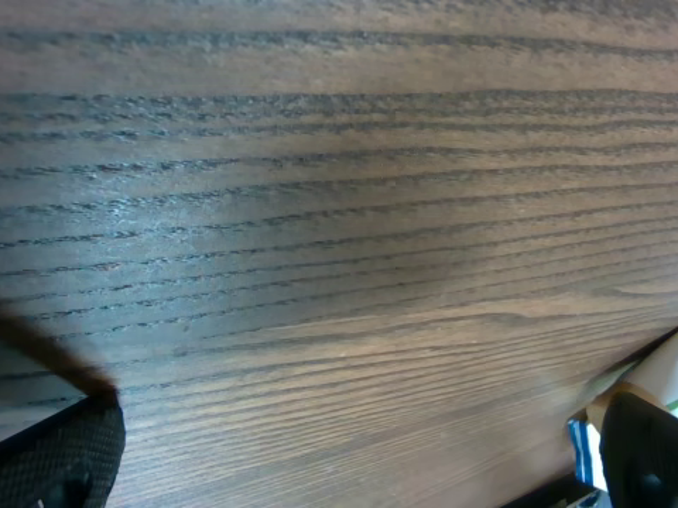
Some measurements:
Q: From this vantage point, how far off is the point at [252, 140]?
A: 7.2 cm.
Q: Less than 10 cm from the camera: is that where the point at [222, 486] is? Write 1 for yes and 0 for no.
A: 0
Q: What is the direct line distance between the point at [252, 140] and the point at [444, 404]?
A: 15.3 cm.
